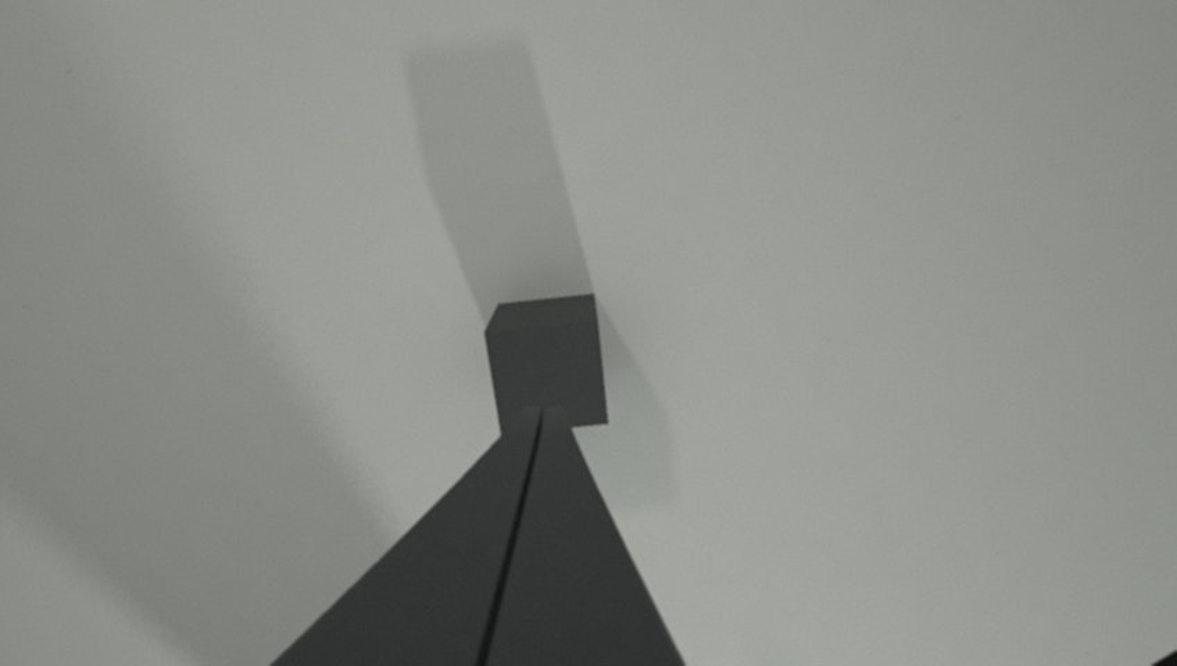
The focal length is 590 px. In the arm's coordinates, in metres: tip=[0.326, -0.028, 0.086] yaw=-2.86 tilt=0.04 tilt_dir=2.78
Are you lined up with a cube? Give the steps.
Cube: at (547, 358)
Where the gripper would land: (554, 341)
Offset right in the picture ~ -0.002 m
Offset up in the picture ~ -0.006 m
Picture right, in the arm's axes = (cos(yaw), sin(yaw)) = (cos(-2.86), sin(-2.86)) = (-0.961, -0.278)
Picture up, in the arm's axes = (-sin(yaw), cos(yaw)) = (0.278, -0.961)
Move = offset right * picture right + offset up * picture up = -0.002 * (-0.961, -0.278) + (-0.006) * (0.278, -0.961) = (0.000, 0.006) m
Goal = tip + move = (0.326, -0.028) + (0.000, 0.006) = (0.326, -0.022) m
Distance to move = sqrt(0.000**2 + 0.006**2) = 0.006 m
Lined up (within 0.02 m)? 0.006 < 0.02, so yes
